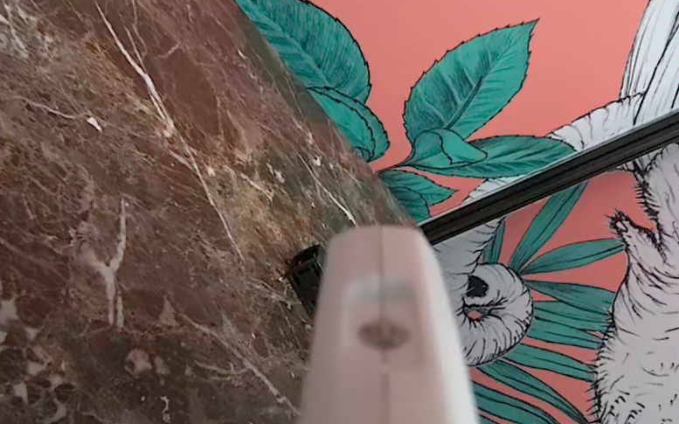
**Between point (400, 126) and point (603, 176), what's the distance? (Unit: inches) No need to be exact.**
About 14 in.

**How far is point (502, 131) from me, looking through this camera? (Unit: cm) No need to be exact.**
About 87 cm.

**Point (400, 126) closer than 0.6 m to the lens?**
No.

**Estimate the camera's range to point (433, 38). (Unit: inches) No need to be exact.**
About 28 in.

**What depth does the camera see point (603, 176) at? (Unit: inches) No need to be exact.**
About 37 in.

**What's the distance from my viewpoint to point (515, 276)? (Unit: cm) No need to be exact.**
About 93 cm.

